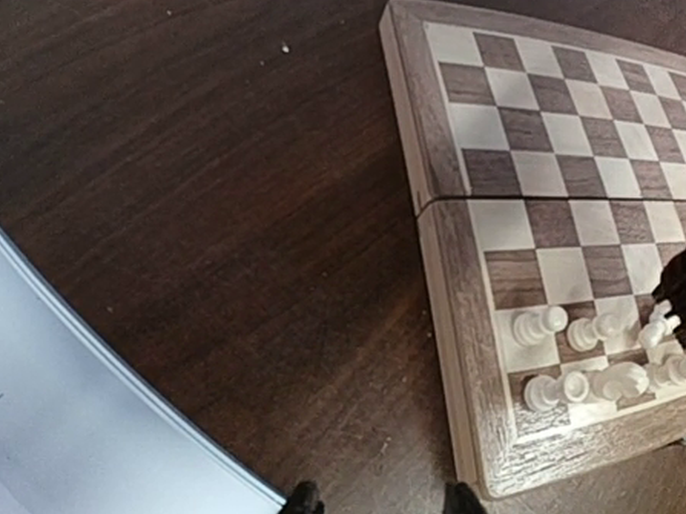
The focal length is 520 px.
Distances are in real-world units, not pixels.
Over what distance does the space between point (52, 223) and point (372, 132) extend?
177 mm

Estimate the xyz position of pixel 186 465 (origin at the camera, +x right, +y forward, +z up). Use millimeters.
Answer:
(-68, 204, -89)

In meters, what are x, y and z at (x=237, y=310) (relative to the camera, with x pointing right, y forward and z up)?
(-0.049, 0.234, -0.025)

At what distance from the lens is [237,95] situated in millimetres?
273

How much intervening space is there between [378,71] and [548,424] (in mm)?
220

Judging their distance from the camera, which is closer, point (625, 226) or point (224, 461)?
point (224, 461)

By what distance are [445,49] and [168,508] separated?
281mm

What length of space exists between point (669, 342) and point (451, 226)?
14.5 cm

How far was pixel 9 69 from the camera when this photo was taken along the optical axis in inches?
9.79

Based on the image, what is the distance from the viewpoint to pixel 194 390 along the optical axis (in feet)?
0.71

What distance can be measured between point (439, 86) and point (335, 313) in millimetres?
137

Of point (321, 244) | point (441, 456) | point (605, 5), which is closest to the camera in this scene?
point (441, 456)

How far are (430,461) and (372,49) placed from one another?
0.785ft

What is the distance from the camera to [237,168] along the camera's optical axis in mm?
258

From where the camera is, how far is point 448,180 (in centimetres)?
25.1

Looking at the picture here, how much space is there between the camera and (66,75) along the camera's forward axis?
255 millimetres

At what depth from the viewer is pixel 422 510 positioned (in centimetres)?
21.8

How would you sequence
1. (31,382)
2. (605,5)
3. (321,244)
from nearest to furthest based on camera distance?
1. (31,382)
2. (321,244)
3. (605,5)

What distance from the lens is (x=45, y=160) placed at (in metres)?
0.24

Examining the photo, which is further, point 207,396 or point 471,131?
point 471,131

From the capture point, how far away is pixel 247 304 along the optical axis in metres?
0.24

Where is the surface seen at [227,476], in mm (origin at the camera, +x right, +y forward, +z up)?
(-50, 206, -94)

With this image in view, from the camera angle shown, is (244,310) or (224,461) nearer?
(224,461)
